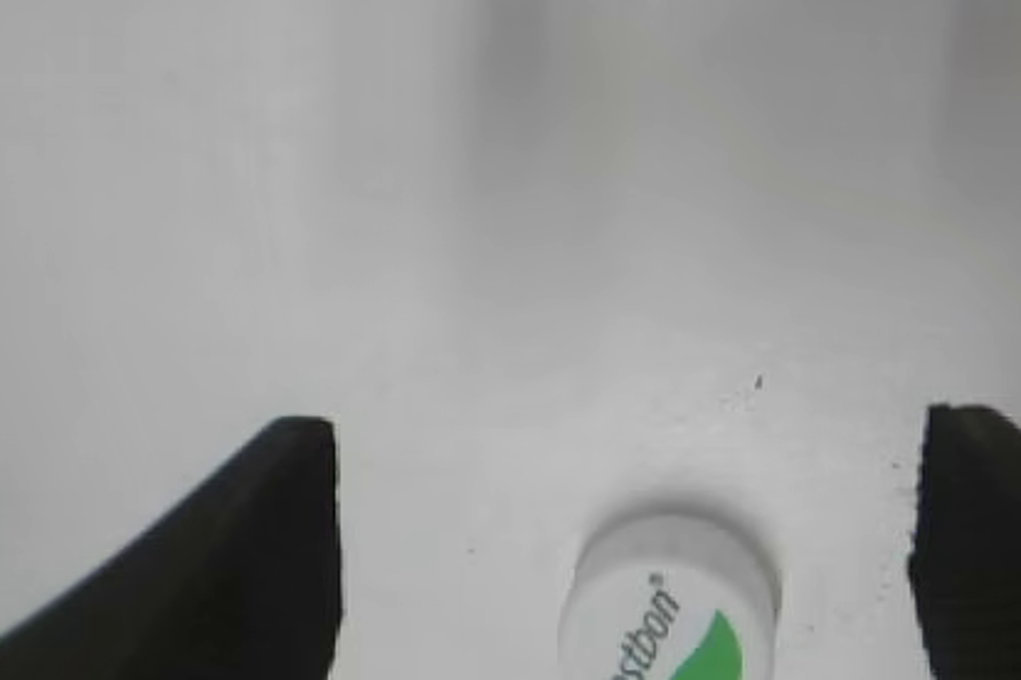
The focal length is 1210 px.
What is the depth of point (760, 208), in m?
0.17
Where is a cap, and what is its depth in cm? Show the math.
Location: (669, 659)
Edges: (562, 614), (776, 633)
Apparent size = √((776 − 562)² + (633 − 614)²) = 215 px
Actual size ≈ 3.1 cm
Depth = focal length × actual size / apparent size = 1210 × 3.1 / 215 = 17.4 cm
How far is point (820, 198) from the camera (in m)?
0.17
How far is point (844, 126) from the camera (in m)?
0.16
